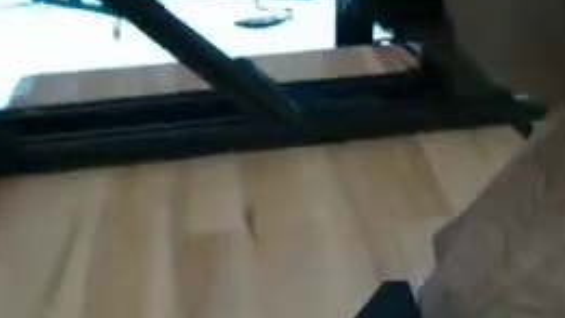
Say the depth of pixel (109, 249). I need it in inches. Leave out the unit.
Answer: 16.5
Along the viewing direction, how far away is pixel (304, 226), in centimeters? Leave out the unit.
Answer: 42.2
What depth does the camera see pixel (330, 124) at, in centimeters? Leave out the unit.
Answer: 51.1
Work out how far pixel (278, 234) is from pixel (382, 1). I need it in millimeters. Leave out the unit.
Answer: 244
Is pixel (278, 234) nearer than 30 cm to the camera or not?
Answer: no
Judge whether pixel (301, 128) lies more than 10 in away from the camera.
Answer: yes
